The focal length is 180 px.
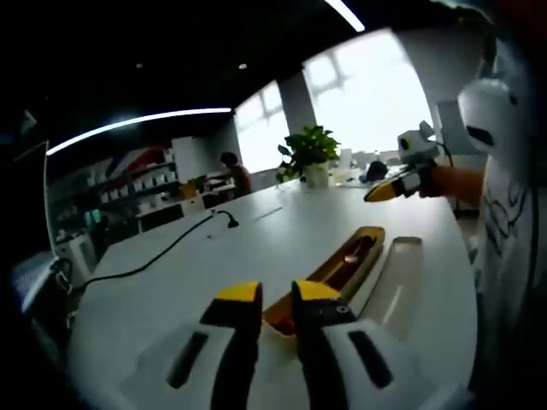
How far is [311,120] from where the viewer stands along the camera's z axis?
2.682 meters

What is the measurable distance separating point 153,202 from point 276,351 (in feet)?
10.316

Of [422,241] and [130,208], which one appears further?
[130,208]

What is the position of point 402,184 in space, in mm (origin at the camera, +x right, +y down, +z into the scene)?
(189, -28, 224)

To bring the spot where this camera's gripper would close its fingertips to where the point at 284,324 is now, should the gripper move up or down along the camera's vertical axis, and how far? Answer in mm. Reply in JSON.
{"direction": "down", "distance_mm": 72}

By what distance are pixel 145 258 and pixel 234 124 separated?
4364 millimetres

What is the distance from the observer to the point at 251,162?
414.0 centimetres

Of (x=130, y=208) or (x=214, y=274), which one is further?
(x=130, y=208)

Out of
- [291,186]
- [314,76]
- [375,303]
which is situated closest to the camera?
[375,303]

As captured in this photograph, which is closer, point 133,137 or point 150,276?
point 150,276

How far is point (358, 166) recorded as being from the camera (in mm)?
1560

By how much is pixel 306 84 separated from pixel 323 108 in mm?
537

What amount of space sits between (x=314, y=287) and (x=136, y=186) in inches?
193.18

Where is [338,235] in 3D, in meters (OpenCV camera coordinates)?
(0.119, 0.064, 0.343)

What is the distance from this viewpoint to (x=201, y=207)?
2738mm

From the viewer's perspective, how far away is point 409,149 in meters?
0.246

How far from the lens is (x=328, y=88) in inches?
88.90

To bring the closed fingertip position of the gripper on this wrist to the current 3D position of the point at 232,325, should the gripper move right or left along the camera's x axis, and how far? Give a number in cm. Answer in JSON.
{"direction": "left", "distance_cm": 1.8}

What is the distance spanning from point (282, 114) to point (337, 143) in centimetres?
248.9

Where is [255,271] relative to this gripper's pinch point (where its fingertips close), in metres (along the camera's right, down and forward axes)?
(-0.035, 0.061, 0.154)

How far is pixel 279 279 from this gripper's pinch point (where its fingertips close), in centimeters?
13.2

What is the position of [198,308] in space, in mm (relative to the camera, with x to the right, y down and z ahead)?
(-109, 143, 195)

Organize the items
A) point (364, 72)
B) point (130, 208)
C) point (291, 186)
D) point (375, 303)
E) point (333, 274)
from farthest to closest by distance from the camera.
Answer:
point (130, 208) → point (364, 72) → point (291, 186) → point (333, 274) → point (375, 303)

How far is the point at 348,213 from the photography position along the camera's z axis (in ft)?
1.491

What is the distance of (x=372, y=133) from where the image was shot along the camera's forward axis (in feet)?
6.816

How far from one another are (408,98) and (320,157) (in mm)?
1809

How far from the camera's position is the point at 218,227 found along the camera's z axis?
1.927ft
